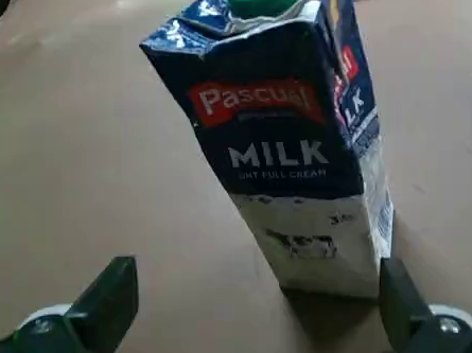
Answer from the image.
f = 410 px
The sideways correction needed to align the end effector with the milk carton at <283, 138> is 0.8 centimetres right.
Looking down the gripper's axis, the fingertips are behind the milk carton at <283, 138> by 2.2 centimetres.
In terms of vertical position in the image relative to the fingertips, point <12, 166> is further up.
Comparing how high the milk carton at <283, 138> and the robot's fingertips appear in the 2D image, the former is higher.
